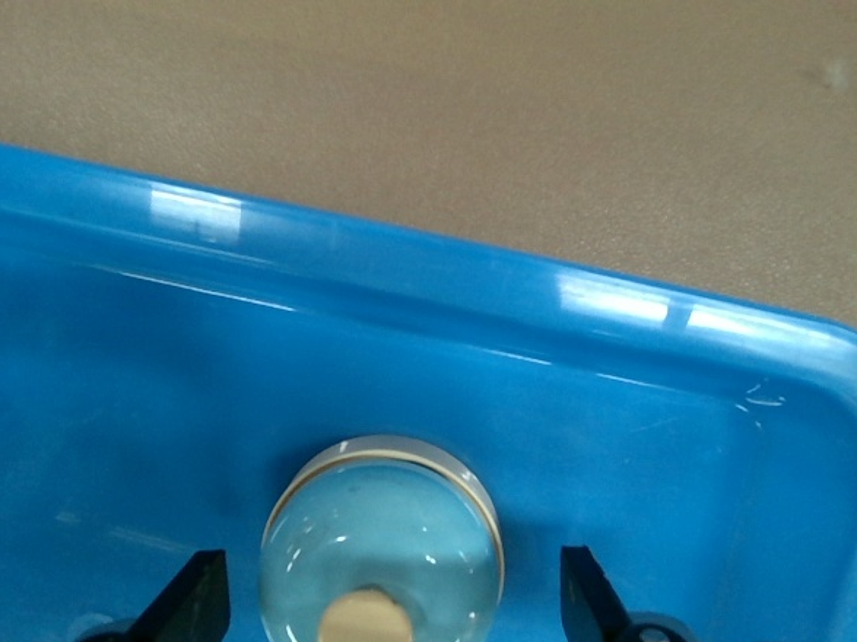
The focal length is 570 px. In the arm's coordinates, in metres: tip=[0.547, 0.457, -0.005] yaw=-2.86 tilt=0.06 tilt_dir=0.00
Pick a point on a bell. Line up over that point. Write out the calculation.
Bell: at (381, 565)
Going straight down, the gripper lands at: (393, 557)
Offset right in the image: about 0.003 m
Offset up in the image: about 0.017 m
Image right, in the arm's axes = (cos(yaw), sin(yaw)) = (cos(-2.86), sin(-2.86)) = (-0.961, -0.278)
Image up, in the arm's axes = (-sin(yaw), cos(yaw)) = (0.278, -0.961)
Move = offset right * image right + offset up * image up = 0.003 * (-0.961, -0.278) + 0.017 * (0.278, -0.961) = (0.002, -0.017) m
Goal = tip + move = (0.547, 0.457) + (0.002, -0.017) = (0.549, 0.440) m
Length of the move = sqrt(0.002^2 + (-0.017)^2) = 0.017 m
Lined up before moving (within 0.02 m)? 0.017 < 0.02, so yes
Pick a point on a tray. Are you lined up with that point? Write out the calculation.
Tray: at (399, 292)
Going straight down, the gripper lands at: (393, 557)
Offset right in the image: about 0.007 m
Offset up in the image: about 0.076 m
Image right, in the arm's axes = (cos(yaw), sin(yaw)) = (cos(-2.86), sin(-2.86)) = (-0.961, -0.278)
Image up, in the arm's axes = (-sin(yaw), cos(yaw)) = (0.278, -0.961)
Move = offset right * image right + offset up * image up = 0.007 * (-0.961, -0.278) + 0.076 * (0.278, -0.961) = (0.014, -0.075) m
Goal = tip + move = (0.547, 0.457) + (0.014, -0.075) = (0.561, 0.382) m
Length of the move = sqrt(0.014^2 + (-0.075)^2) = 0.076 m
Lined up (within 0.02 m)? 0.076 >= 0.02, so no
